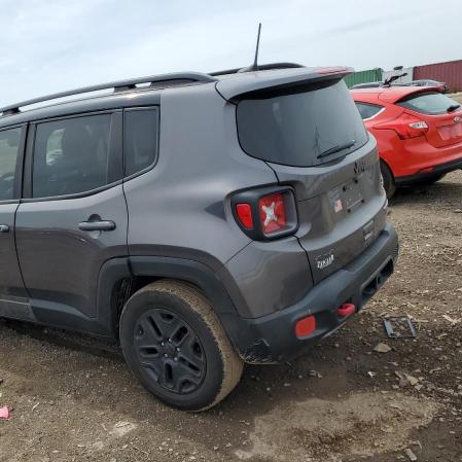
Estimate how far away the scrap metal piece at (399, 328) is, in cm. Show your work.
Endpoints: (384, 327), (415, 327)
Physical span ≈ 22.3 cm
Apparent span = 415 - 384 = 31 px
Focal length ≈ 530 px
Distance from the camera = focal length × physical span / apparent span = 530 × 22.3 / 31 = 381.3 cm
